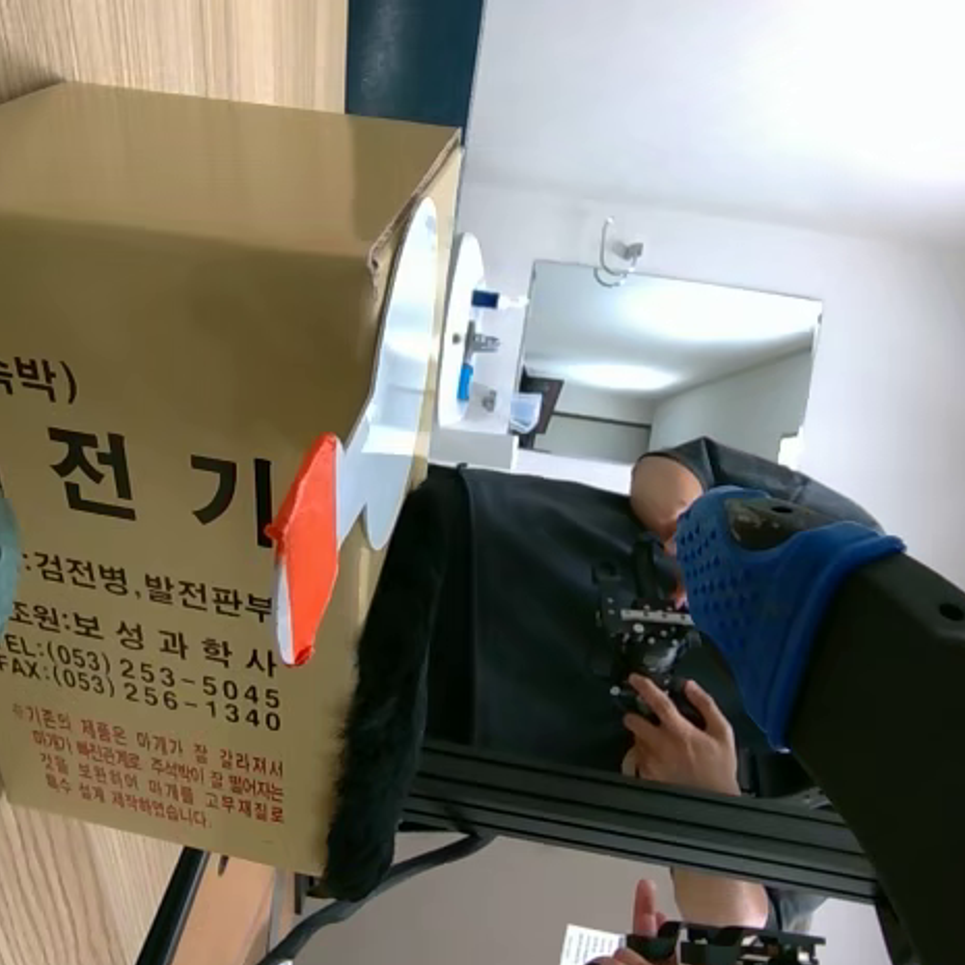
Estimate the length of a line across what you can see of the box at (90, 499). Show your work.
Actual span ≈ 19.3 cm
Edge pixels: (54, 809), (138, 92)
Span in pixels = √((138 - 54)² + (809 - 92)²) = 722 px
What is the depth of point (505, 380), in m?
2.632
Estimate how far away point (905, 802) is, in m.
0.076
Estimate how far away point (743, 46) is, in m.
1.741
